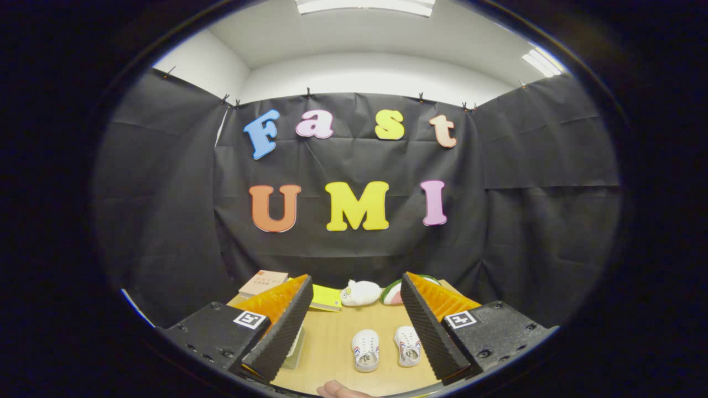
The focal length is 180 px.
From the camera, how far is the spot at pixel (352,213), in centimeters? No need to be exact. Answer: about 97 cm
Is the spot at pixel (342,218) less than 40 cm away from where the picture was taken? Answer: no
how far away is the spot at pixel (229,228) from the camera in this shot
Measure in centimeters. No need to be exact. Answer: about 86 cm
i need the depth for the spot at pixel (432,155)
Measure in centimeters. No need to be exact. Answer: about 102 cm
Depth estimate for the spot at pixel (399,131), please. Measure in centimeters. No need to be exact. Answer: about 100 cm
Let me know the depth of the spot at pixel (433,217). Measure in centimeters. No need to be exact. Answer: about 102 cm
what depth is the spot at pixel (428,83) at
Measure in centimeters. No need to be exact. Answer: about 106 cm
